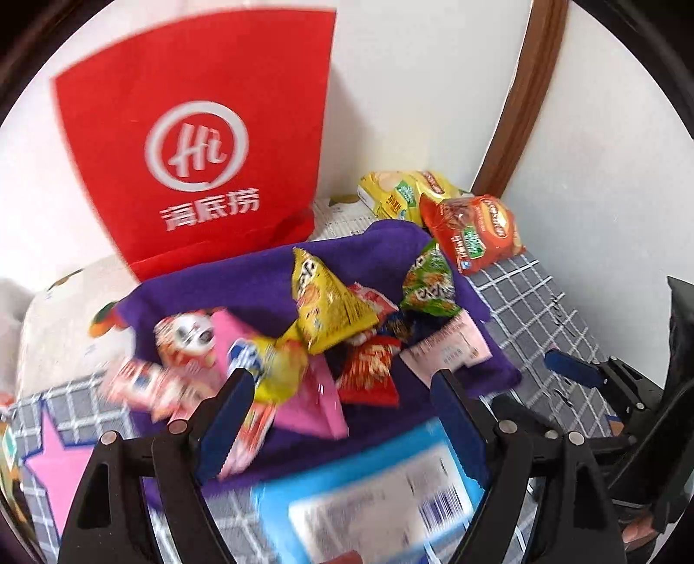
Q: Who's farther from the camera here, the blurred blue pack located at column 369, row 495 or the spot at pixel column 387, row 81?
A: the spot at pixel column 387, row 81
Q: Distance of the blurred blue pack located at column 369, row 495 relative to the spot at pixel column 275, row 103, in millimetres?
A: 287 millimetres
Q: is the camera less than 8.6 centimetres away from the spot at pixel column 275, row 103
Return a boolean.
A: false
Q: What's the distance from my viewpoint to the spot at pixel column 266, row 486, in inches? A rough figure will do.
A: 5 inches
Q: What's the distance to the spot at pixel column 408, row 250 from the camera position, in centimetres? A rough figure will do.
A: 30 centimetres
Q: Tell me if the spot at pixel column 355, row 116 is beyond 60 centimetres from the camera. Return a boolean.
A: false
